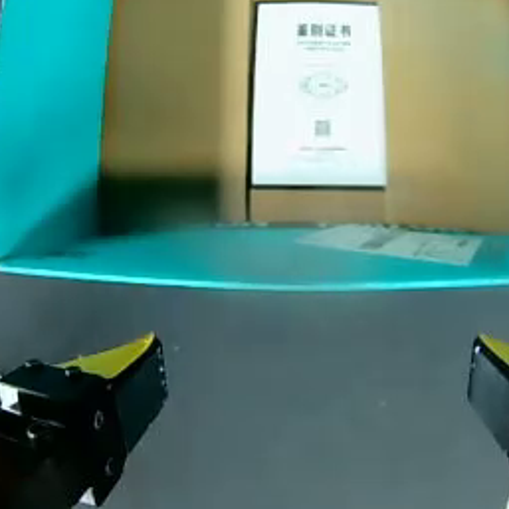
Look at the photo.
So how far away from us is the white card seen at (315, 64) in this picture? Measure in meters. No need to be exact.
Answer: 0.34
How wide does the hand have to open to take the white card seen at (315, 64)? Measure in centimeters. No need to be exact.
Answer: 11
